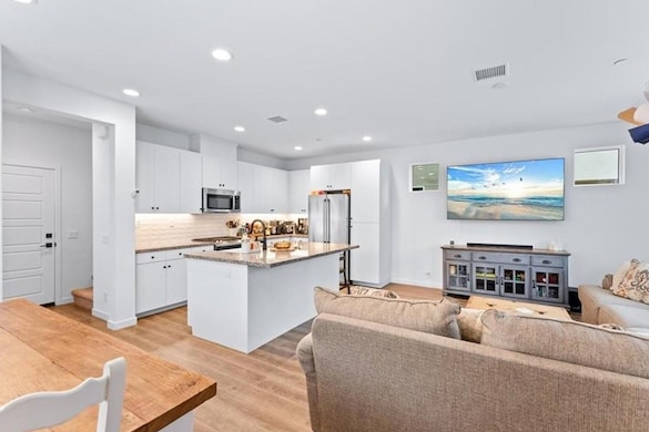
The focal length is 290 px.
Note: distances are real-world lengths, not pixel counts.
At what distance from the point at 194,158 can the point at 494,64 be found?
4206 mm

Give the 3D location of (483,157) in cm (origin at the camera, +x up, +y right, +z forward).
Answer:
(99, 269, 486)

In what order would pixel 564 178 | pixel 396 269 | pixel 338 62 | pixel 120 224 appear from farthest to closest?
pixel 396 269, pixel 564 178, pixel 120 224, pixel 338 62

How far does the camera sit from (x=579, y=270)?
418 cm

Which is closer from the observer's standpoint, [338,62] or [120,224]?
[338,62]

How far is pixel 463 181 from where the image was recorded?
489 centimetres

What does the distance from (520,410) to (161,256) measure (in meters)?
4.21

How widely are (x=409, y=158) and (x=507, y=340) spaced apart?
15.4 feet

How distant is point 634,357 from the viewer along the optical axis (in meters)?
1.05

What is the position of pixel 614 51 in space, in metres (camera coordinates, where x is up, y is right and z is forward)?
(1.32, 2.32, 2.24)

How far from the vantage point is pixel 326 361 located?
5.32 feet

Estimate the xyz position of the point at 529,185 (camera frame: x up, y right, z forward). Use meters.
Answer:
(0.47, 3.16, 4.38)

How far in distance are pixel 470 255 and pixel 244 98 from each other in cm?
394

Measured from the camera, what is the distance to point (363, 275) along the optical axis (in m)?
5.40

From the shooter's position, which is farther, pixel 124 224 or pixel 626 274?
pixel 124 224

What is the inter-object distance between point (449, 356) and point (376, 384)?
0.41 m

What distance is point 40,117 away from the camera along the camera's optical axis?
4274mm

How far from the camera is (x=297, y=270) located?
140 inches

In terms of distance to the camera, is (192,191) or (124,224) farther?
(192,191)

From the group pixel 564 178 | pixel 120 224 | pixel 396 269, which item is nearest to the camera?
pixel 120 224

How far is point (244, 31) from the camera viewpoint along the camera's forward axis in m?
2.13

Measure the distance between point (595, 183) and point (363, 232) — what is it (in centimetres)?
351

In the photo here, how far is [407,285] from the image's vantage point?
216 inches
